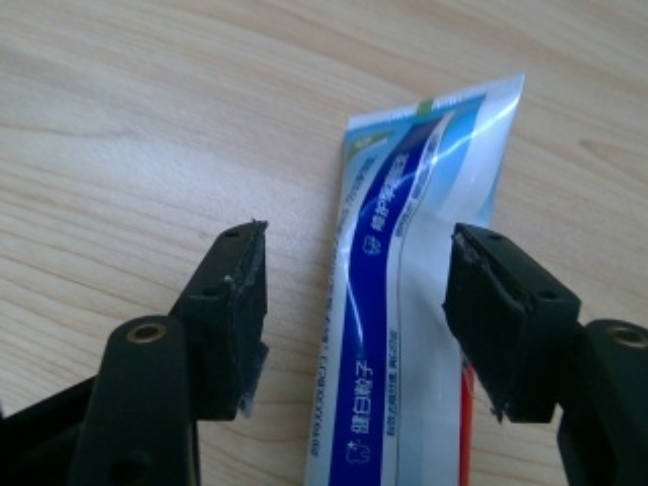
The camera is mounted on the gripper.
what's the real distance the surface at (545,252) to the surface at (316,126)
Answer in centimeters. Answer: 9.1cm.
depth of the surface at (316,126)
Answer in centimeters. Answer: 15.4cm.
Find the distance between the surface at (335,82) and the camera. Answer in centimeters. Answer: 16.1cm.
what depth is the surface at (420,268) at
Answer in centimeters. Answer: 9.2cm.
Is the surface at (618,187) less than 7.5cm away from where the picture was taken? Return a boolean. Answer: False
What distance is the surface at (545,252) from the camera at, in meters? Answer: 0.154m.
